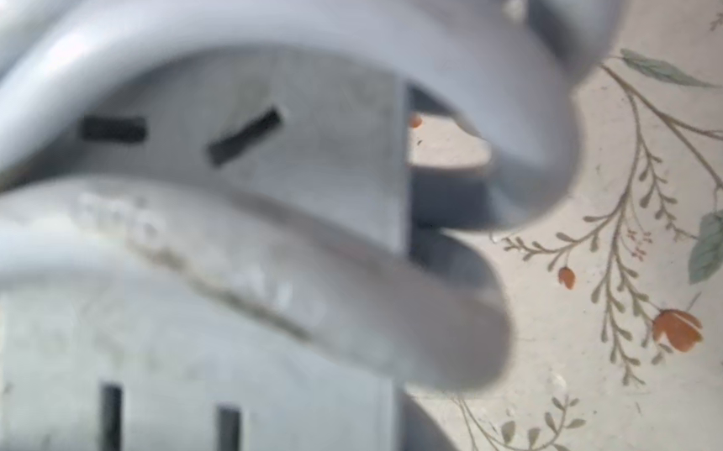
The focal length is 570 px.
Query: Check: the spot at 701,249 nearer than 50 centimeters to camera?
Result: yes
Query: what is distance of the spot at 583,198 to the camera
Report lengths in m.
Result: 0.227 meters
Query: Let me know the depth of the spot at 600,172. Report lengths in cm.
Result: 22.7 centimeters
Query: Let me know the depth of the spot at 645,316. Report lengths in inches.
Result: 8.6 inches
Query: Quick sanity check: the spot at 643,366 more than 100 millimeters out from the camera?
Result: yes
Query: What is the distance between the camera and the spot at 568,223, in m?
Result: 0.227 meters
